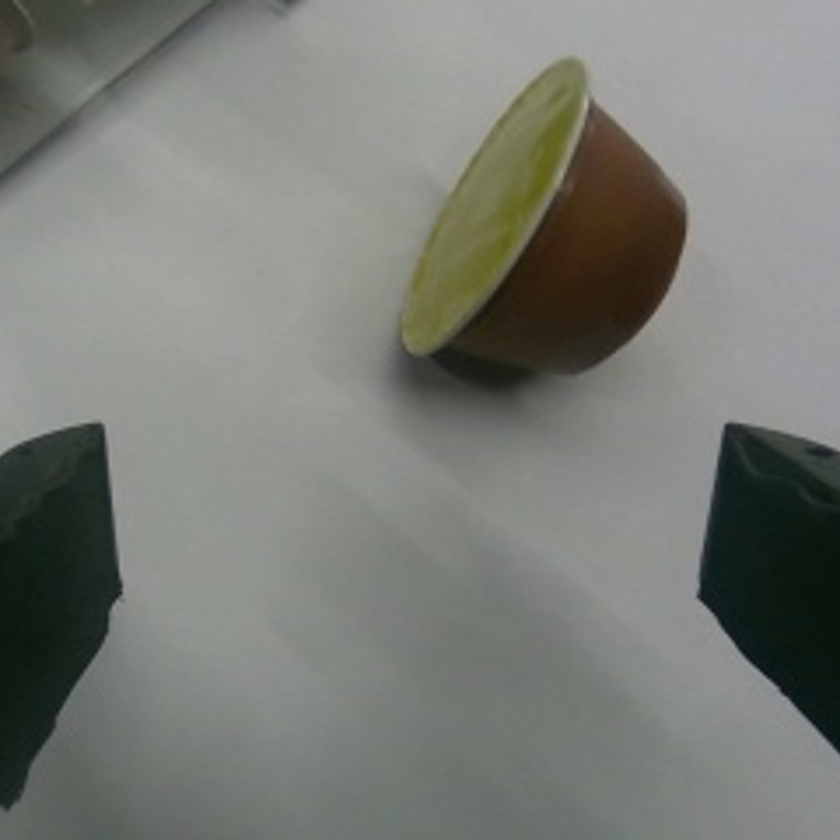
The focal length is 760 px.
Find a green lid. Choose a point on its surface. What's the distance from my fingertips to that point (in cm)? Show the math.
Where the fingertips would meet: at (401, 463), depth: about 11.2 cm
Green lid: at (505, 190), depth: about 12.7 cm
Forward = object depth - fingertip depth = 12.7 - 11.2 = 1.5 cm
Right of the fingertips: about 1.8 cm
Down from the fingertips: about -4.5 cm
Distance = sqrt(forward^2 + right^2 + down^2) = sqrt(1.5^2 + 1.8^2 + (-4.5)^2) = 5.1 cm
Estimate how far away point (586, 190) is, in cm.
11.4
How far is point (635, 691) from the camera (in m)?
0.131
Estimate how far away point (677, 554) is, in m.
0.140
